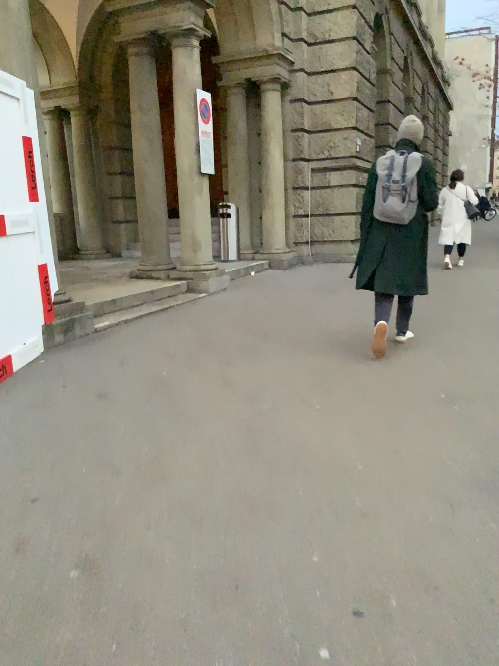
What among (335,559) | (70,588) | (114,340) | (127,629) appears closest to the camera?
(127,629)

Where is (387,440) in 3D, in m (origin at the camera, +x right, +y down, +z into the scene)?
(0.71, 0.58, 2.82)

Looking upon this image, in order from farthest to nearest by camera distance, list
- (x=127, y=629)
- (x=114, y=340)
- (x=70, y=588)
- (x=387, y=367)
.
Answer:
(x=114, y=340) → (x=387, y=367) → (x=70, y=588) → (x=127, y=629)

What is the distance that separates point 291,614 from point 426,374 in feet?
8.27

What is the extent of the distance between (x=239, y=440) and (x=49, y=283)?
2.56m

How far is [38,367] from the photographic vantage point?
163 inches

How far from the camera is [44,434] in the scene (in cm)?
295

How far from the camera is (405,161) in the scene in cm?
407

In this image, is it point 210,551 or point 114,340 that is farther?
point 114,340

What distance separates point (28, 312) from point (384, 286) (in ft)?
9.04

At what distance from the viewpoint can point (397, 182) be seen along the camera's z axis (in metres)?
4.09

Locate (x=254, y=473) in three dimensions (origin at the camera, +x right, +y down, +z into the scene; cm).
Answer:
(3, 67, 249)

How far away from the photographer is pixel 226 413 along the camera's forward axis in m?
3.19

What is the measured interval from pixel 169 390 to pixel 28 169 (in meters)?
2.10

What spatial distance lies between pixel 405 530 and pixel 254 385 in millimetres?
1760

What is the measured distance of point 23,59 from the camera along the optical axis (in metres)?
4.74

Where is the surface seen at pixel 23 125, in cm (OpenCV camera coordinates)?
(-171, -152, 418)

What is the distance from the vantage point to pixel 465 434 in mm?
2873

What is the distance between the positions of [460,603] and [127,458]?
1585mm

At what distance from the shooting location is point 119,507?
2221mm

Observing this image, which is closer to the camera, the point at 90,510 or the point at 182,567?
the point at 182,567

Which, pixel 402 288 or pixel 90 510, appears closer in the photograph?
pixel 90 510

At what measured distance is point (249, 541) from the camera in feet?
6.52
